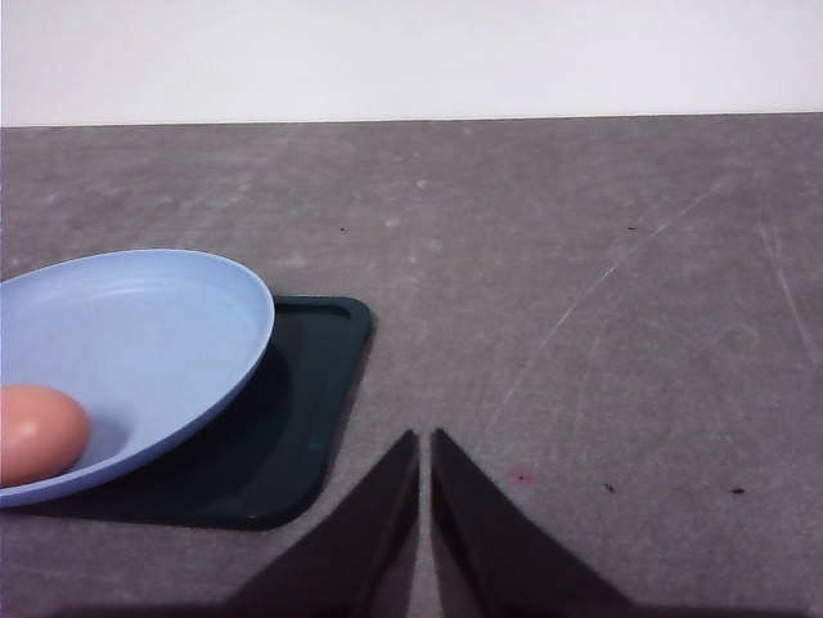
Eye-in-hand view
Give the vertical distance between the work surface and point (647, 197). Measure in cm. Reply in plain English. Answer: It's 0.0 centimeters up.
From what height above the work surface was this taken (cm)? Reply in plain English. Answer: The camera is at 21.0 centimeters.
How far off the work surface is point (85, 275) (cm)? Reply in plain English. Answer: Its height is 2.7 centimeters.
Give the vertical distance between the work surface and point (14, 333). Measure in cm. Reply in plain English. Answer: Its height is 1.6 centimeters.
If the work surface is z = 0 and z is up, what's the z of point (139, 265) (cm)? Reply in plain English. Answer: Its height is 2.7 centimeters.
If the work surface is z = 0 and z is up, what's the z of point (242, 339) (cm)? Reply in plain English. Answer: Its height is 1.5 centimeters.
